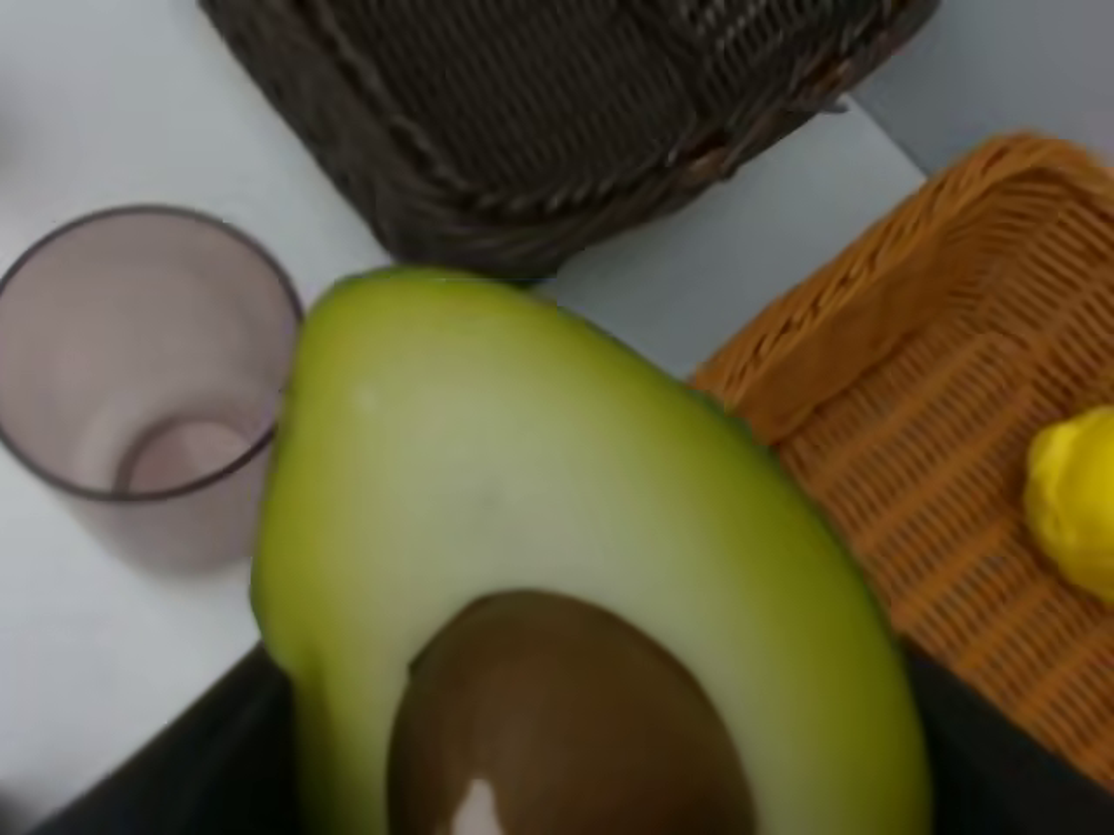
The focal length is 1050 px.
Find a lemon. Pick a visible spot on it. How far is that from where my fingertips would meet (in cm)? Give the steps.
Where the fingertips would meet: at (597, 692), depth ≈ 12.0 cm
Lemon: at (1076, 505), depth ≈ 31.9 cm
Forward = object depth - fingertip depth = 31.9 - 12.0 = 19.9 cm
Right of the fingertips ≈ 15.2 cm
Down from the fingertips ≈ -0.6 cm
Straight-line distance = √(forward² + right² + down²) = √(19.9² + 15.2² + (-0.6)²) = 25.0 cm
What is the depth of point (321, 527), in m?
0.093
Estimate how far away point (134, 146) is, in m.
0.353
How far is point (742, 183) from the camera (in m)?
0.392
